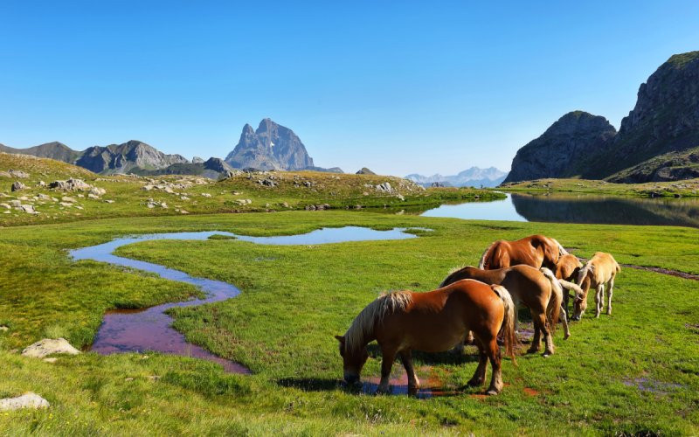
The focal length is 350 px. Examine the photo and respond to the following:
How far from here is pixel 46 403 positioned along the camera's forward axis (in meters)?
6.66

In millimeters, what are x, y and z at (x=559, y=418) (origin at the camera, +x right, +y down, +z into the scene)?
(5455, 5182, 9094)

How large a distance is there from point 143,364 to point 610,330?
18180mm

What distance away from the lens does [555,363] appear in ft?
39.5

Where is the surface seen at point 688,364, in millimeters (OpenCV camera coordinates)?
(11241, 4847, 11602)

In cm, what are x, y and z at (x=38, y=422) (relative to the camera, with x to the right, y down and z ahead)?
(-484, 318, 546)

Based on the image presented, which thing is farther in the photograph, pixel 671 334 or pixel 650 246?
pixel 650 246

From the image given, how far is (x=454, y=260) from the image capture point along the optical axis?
97.0 feet

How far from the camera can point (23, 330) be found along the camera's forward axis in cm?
1465

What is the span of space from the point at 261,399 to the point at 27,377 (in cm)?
546

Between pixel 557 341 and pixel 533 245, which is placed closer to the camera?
pixel 557 341

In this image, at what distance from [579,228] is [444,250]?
29.5 meters

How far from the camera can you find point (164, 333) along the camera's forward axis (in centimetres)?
1585

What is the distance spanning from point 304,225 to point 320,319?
39.5m

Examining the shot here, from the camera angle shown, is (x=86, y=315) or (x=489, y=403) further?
(x=86, y=315)

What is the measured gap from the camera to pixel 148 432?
19.5 ft

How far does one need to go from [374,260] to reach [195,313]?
1560 cm

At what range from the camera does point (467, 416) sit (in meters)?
9.20

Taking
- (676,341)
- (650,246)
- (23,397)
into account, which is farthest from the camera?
(650,246)

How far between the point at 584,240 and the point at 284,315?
119 feet

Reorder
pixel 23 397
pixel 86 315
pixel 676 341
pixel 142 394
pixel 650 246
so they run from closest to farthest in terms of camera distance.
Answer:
1. pixel 23 397
2. pixel 142 394
3. pixel 676 341
4. pixel 86 315
5. pixel 650 246

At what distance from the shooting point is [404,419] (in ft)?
28.1

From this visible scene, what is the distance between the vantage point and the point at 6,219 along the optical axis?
51.8m
